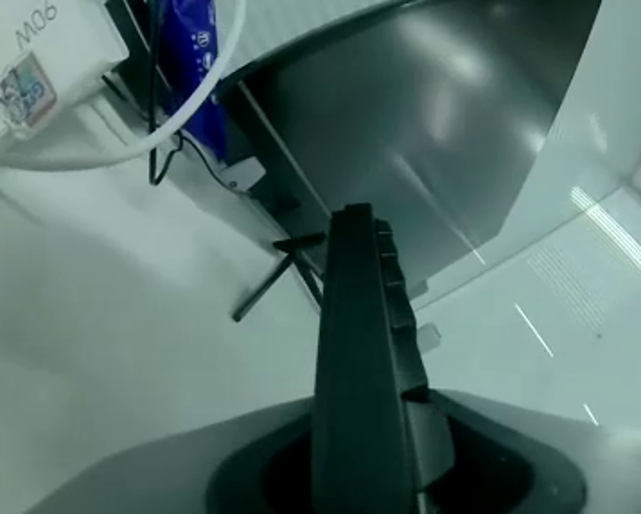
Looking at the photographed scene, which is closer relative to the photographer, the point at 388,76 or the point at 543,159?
the point at 388,76

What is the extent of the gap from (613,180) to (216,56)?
1.626 metres

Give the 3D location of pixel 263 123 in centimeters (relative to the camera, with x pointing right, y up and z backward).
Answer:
(-3.9, 8.4, -16.6)

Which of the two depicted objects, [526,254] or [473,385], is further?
[526,254]

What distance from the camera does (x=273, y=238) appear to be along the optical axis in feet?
1.607

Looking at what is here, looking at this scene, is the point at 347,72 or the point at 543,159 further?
the point at 543,159

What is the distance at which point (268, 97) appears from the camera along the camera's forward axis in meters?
0.154

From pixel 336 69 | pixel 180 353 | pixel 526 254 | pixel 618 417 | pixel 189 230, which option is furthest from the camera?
pixel 526 254

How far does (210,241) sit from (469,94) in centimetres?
29.2

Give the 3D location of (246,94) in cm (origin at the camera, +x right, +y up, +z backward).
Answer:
(-4.6, 9.2, -14.7)

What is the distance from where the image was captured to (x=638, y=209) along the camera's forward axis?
785 millimetres

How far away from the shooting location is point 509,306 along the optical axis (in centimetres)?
93.7

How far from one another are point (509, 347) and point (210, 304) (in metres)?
1.083

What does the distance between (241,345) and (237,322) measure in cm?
2.5

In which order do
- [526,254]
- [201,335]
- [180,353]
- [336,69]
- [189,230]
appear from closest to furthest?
[336,69] → [180,353] → [201,335] → [189,230] → [526,254]

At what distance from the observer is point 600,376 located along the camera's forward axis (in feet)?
2.064

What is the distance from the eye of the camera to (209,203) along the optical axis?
0.325m

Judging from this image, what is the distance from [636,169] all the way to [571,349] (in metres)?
1.121

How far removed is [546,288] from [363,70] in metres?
1.207

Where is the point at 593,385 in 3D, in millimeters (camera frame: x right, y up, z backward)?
(991, -508, -632)

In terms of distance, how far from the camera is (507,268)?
1.011 m

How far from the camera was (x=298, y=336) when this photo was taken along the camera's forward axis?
369 millimetres

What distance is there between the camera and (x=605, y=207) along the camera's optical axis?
885 mm
